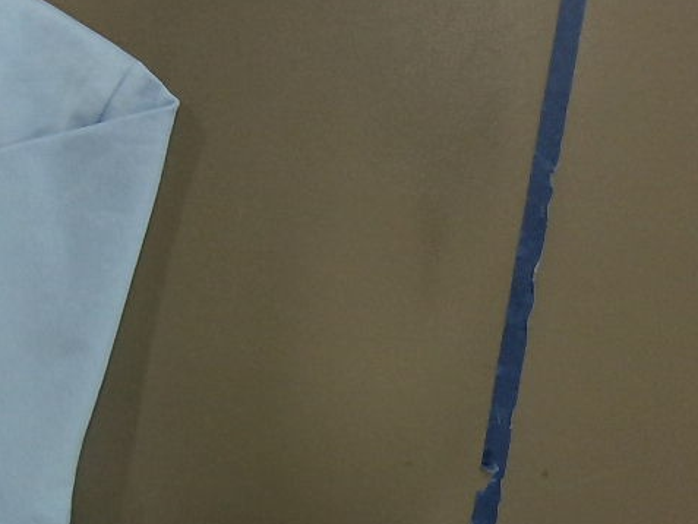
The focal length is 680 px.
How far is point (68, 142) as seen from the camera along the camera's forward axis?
26.5 centimetres

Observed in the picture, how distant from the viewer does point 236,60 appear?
27.0 cm

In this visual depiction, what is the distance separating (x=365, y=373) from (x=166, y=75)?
0.144 m

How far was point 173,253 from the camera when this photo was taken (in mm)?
269

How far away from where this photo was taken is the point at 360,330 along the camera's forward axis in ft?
0.887

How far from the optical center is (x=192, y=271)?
0.882ft

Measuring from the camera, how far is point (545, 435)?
0.270 m

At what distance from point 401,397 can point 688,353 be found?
115mm

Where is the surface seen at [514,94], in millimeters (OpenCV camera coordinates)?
(66, -67, 273)

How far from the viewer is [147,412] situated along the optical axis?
0.267 metres

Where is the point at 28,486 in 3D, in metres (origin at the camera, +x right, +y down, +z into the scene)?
(-0.127, 0.089, 0.262)

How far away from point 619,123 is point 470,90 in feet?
0.197

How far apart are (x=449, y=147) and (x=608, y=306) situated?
89mm

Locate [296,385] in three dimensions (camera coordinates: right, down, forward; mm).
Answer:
(-21, 50, 269)

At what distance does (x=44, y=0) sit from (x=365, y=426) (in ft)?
0.697

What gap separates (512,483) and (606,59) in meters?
0.172

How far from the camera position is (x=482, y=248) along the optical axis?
272 millimetres

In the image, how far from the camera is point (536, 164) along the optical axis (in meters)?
0.272
